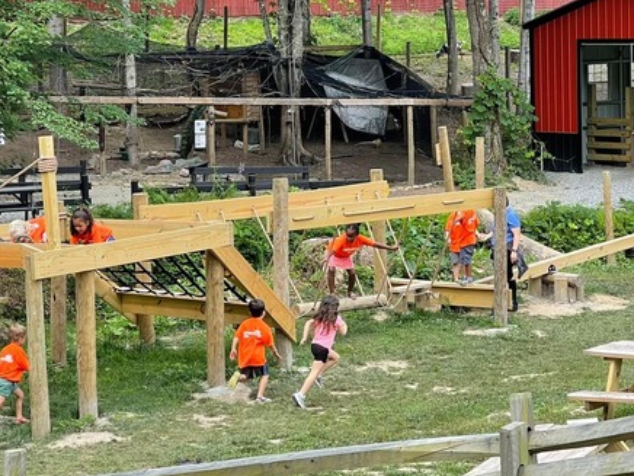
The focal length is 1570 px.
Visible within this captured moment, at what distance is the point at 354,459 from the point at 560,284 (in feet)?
51.4

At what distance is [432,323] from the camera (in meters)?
21.4

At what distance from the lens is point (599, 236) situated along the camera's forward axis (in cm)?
2817

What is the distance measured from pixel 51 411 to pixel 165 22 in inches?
423

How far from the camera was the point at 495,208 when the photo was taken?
21390 mm

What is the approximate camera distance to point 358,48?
41.5 meters

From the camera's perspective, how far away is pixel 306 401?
16755 mm

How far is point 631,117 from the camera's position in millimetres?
35839

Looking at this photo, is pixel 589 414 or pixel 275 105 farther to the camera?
pixel 275 105

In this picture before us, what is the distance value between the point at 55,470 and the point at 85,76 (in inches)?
455

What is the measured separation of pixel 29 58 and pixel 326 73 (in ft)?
50.1

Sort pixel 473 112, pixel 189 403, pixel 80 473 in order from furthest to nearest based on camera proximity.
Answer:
pixel 473 112, pixel 189 403, pixel 80 473

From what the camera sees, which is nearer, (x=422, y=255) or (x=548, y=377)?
(x=548, y=377)

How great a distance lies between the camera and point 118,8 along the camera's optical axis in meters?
24.5

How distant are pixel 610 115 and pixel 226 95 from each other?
9279 millimetres

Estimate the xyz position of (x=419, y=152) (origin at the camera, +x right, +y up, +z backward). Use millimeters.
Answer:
(2555, 2138, -39042)

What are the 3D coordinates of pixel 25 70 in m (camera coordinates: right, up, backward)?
(-4.04, 2.32, -21.84)

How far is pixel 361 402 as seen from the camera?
654 inches

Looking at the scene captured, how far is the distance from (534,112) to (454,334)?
54.5 feet

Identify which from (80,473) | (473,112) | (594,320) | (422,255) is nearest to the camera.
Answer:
(80,473)

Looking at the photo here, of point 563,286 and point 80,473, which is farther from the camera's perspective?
point 563,286

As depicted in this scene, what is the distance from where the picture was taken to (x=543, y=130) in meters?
36.7

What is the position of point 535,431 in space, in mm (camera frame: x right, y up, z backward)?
(1016, -898, -7277)
